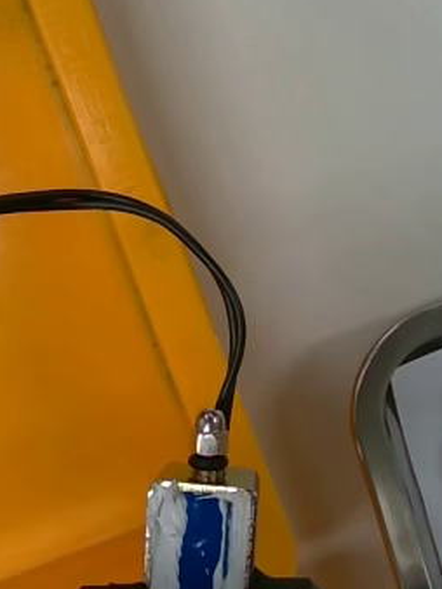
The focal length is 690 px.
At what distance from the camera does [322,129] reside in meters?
0.266

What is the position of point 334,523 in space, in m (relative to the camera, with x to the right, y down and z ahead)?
(0.046, 0.093, 0.280)

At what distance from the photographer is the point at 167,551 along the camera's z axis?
0.098 metres

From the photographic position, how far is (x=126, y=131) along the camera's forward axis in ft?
0.632

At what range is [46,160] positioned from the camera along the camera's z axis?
0.255 m

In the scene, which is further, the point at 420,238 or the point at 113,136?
the point at 420,238

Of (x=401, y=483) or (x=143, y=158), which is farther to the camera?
(x=401, y=483)

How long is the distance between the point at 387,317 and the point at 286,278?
0.143 feet

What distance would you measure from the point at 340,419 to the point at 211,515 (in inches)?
7.33

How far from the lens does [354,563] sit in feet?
0.926

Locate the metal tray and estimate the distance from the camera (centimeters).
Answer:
(383, 393), 24.7 centimeters

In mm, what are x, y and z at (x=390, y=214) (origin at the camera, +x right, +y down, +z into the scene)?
(67, -32, 272)

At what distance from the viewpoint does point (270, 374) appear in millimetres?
272

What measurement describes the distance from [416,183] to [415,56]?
0.163 ft

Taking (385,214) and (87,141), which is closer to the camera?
(87,141)

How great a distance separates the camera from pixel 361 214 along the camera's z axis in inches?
10.65

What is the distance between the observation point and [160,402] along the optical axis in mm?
268
